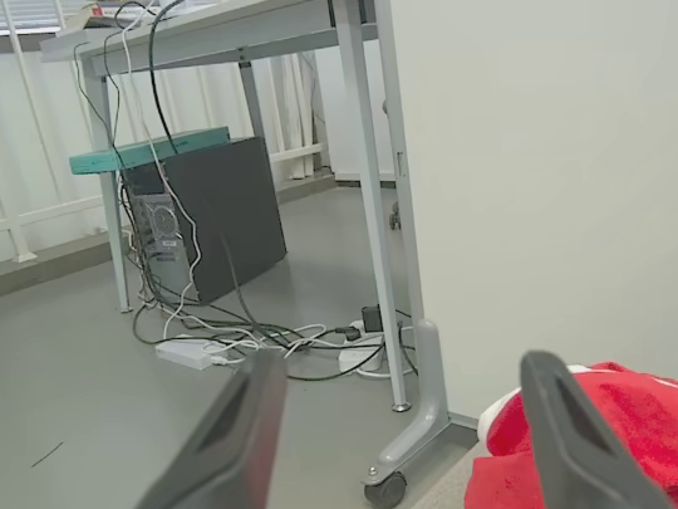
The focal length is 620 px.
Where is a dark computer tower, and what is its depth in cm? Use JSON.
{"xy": [222, 182], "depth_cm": 187.4}
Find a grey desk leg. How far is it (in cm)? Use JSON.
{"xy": [345, 3], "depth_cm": 99.1}
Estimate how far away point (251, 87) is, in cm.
201.0
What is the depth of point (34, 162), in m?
2.402
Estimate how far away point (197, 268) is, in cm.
184.7
